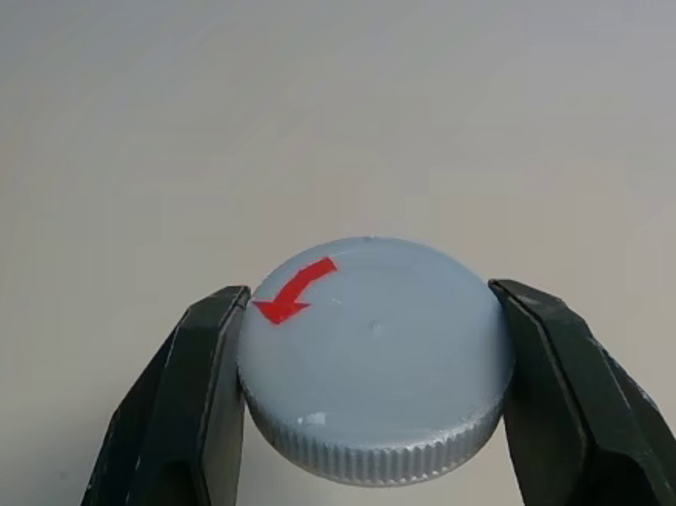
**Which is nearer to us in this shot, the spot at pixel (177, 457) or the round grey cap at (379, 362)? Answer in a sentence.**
In the comparison between the spot at pixel (177, 457) and the round grey cap at (379, 362), the closer to the camera is the spot at pixel (177, 457).

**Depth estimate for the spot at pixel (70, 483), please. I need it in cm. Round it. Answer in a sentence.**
The spot at pixel (70, 483) lies at roughly 21 centimeters from the camera.

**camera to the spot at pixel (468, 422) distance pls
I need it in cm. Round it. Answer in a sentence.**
The spot at pixel (468, 422) has a depth from the camera of 10 centimeters.

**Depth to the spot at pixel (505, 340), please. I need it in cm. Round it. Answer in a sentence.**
Seen from the camera, the spot at pixel (505, 340) lies at a depth of 11 centimeters.

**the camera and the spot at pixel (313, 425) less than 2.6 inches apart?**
No.

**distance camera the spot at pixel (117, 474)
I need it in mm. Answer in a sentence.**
The estimated depth of the spot at pixel (117, 474) from the camera is 75 millimeters.

